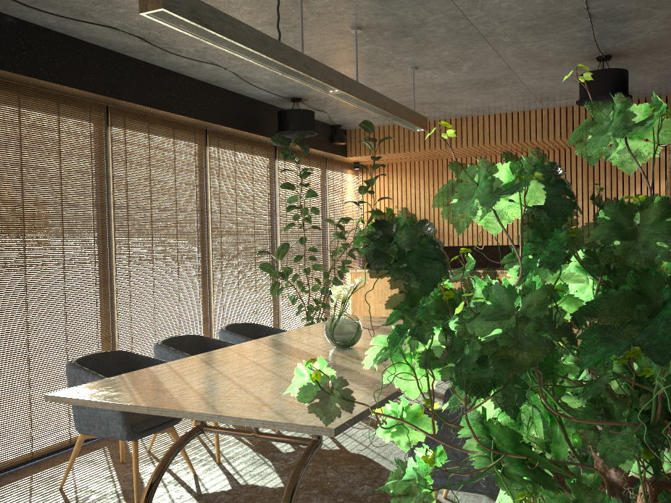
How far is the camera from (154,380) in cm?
392

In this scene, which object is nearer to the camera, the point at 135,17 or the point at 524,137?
the point at 135,17

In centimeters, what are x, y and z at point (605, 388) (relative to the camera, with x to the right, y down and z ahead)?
(34, 17, 80)

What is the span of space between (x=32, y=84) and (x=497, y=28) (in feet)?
12.5

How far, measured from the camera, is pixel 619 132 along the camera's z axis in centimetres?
83

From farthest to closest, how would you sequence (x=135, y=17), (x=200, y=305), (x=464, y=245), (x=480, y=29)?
(x=464, y=245) > (x=200, y=305) > (x=480, y=29) > (x=135, y=17)

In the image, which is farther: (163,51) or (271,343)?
(163,51)

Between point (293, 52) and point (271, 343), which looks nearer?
point (293, 52)

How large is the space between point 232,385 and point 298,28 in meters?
3.06

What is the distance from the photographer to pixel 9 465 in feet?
16.6

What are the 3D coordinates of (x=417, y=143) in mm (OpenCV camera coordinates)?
(1220, -1594, 9533)

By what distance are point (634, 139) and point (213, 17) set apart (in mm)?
2999

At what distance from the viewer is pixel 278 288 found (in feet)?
27.3

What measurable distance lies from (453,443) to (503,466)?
257cm

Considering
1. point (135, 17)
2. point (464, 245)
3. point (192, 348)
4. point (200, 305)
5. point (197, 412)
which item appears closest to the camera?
point (197, 412)

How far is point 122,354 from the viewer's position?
5062mm

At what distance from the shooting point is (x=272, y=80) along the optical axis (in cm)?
692

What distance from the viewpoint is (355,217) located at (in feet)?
35.8

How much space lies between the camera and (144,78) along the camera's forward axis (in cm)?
613

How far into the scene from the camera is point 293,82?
7.03 metres

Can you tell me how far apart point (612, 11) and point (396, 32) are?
1706 mm

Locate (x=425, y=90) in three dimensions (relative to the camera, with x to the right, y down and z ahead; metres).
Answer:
(1.06, -1.88, 7.56)

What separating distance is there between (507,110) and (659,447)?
28.1 feet
